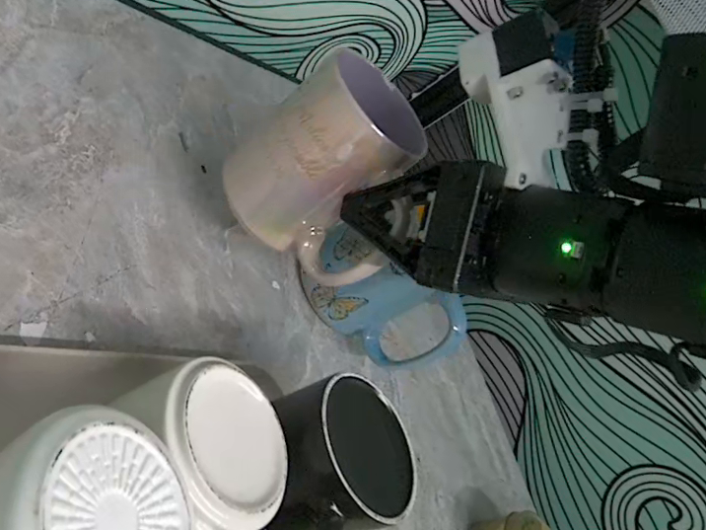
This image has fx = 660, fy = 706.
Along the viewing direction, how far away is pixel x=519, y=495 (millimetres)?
~754 mm
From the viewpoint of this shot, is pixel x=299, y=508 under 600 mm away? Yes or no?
yes
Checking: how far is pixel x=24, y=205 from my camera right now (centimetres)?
~38.1 cm
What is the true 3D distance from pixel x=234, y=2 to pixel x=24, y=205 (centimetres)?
~38.2 cm
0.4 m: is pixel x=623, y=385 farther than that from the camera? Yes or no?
yes
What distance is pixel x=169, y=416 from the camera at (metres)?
~0.307 m
